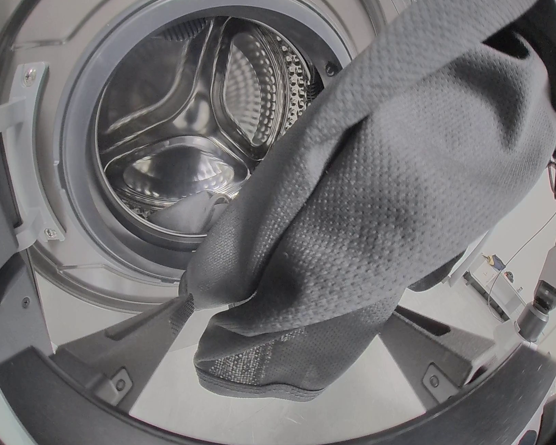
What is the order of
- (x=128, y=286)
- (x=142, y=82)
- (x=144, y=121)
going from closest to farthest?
(x=128, y=286) → (x=142, y=82) → (x=144, y=121)

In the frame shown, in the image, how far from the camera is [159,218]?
28.9 cm

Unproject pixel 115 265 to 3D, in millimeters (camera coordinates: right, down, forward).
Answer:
(-160, 46, 136)

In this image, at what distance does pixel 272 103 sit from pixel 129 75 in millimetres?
333

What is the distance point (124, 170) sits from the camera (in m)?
0.313

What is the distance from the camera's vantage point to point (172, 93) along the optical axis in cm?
26.1

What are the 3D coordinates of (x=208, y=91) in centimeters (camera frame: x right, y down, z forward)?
(-14.4, -26.8, 29.5)

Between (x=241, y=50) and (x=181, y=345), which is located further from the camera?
(x=181, y=345)

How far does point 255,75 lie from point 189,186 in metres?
0.338

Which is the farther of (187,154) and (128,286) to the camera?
(187,154)

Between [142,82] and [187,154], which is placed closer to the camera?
[142,82]

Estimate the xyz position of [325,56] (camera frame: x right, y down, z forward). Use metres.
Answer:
(0.048, -0.160, 0.127)

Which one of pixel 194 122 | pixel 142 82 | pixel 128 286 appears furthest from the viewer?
pixel 194 122

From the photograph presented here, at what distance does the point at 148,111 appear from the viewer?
259 mm

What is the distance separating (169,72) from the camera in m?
0.234

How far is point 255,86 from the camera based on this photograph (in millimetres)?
361

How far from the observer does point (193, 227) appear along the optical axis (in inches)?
12.11

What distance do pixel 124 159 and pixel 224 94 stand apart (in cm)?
26.5

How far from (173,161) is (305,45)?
0.379 metres

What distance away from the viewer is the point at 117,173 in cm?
30.4

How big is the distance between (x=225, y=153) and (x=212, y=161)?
4.1 centimetres

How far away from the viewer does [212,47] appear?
0.241 meters

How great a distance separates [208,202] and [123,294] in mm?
213
